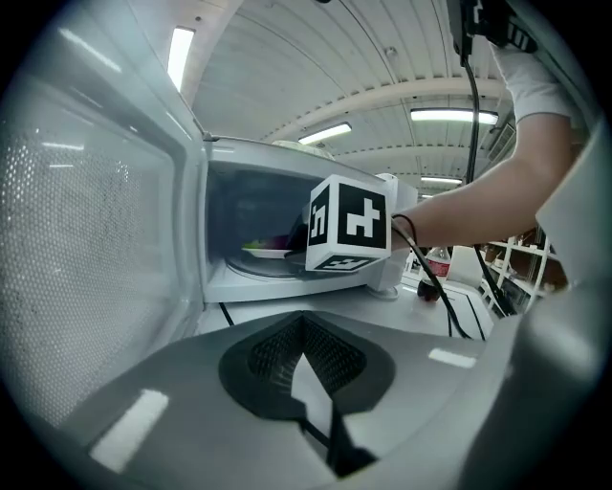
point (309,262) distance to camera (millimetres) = 153
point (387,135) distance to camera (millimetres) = 2333
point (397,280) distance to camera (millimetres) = 306
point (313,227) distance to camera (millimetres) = 152
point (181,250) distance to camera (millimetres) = 125
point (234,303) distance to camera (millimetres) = 224
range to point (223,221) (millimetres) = 371
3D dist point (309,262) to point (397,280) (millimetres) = 274
